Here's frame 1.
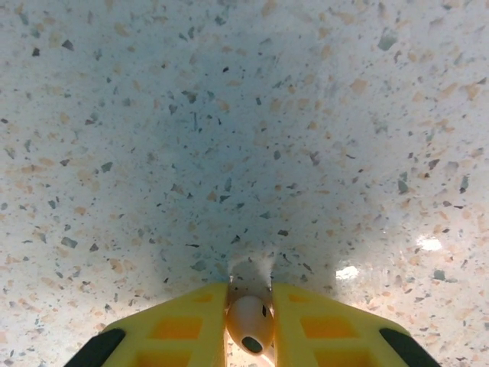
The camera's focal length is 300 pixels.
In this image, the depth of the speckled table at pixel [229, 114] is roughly 0.076 m.
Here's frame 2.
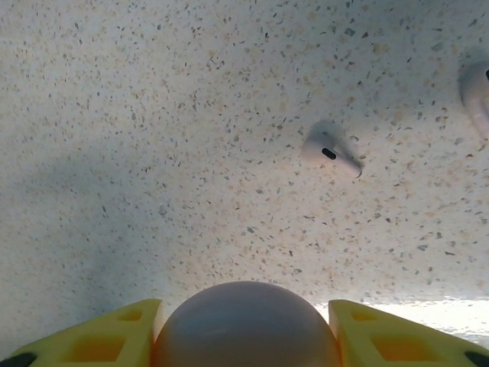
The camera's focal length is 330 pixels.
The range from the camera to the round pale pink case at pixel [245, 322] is 0.079 m.
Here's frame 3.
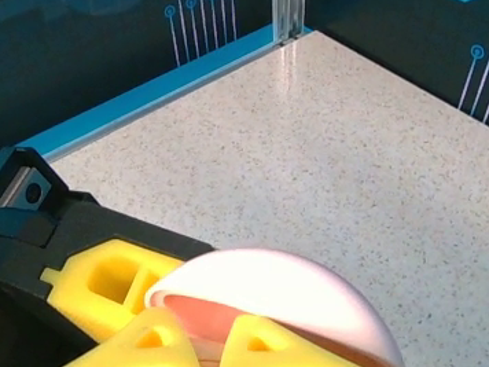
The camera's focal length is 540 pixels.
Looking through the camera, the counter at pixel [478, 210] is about 0.606 m away.
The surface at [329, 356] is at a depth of 0.078 m.
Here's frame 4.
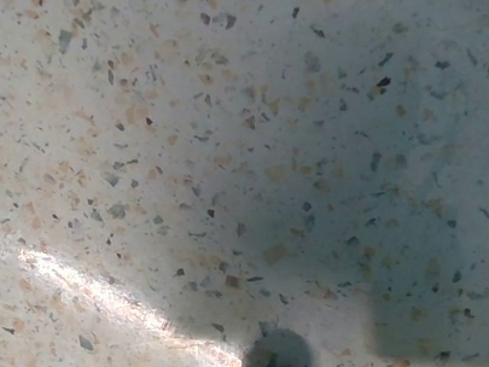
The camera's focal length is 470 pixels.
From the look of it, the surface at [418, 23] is 0.085 m from the camera.
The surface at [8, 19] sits 0.098 m from the camera.
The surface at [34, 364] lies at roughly 0.115 m from the camera.
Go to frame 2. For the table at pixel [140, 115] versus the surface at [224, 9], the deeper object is the table at pixel [140, 115].
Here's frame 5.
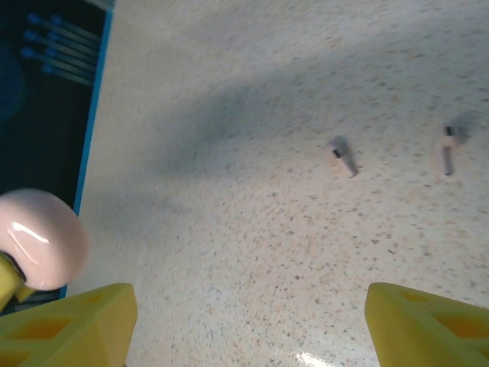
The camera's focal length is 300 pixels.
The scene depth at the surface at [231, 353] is 0.280 m.
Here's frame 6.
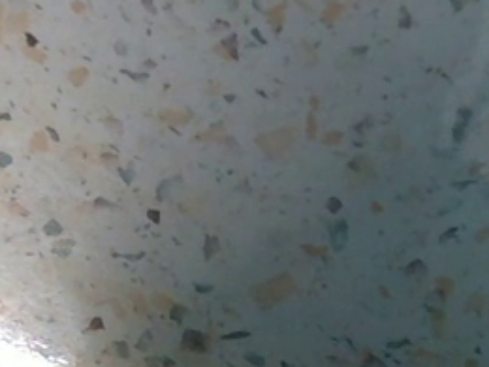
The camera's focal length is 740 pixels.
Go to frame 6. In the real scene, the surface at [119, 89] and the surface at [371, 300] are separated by 0.036 m, point to point.
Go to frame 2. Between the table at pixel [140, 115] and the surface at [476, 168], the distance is 0.204 m.
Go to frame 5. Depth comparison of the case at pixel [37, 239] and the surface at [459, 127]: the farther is the surface at [459, 127].
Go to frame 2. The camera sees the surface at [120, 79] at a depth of 0.239 m.
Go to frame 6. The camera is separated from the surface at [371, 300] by 0.083 m.
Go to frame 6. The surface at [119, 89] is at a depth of 0.079 m.
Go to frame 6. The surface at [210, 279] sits 0.084 m from the camera.
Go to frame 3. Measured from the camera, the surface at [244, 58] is 0.838 m away.
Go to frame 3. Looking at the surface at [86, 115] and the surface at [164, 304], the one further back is the surface at [86, 115].
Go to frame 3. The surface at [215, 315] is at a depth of 0.093 m.
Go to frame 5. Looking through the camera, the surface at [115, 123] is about 0.565 m away.
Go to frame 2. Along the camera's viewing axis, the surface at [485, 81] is 0.134 m out.
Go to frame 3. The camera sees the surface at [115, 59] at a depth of 0.746 m.
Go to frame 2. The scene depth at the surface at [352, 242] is 0.182 m.
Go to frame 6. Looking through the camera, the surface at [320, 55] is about 0.076 m away.
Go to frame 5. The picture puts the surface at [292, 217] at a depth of 0.255 m.
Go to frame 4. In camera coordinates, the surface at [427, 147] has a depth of 0.089 m.
